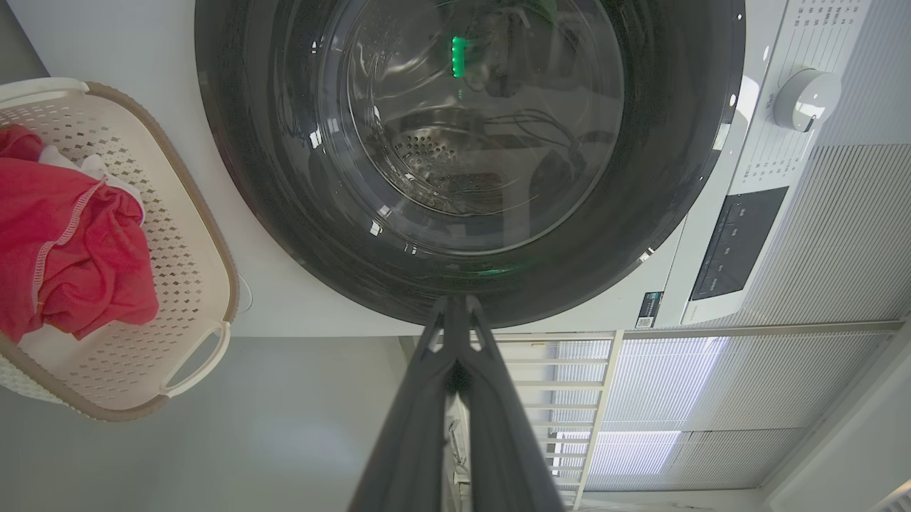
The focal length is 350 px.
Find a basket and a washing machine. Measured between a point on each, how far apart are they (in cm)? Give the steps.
Basket: pixel (102, 374), depth: about 36.4 cm
Washing machine: pixel (482, 146), depth: about 39.2 cm
Gap in the image plane: about 49.7 cm
Depth gap = 39.2 - 36.4 = 2.8 cm
Total distance = sqrt(gap in the image plane^2 + depth gap^2) = sqrt(49.7^2 + 2.8^2) = 49.8 cm
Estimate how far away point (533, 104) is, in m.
0.357
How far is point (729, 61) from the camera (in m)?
0.264
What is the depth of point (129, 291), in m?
0.341
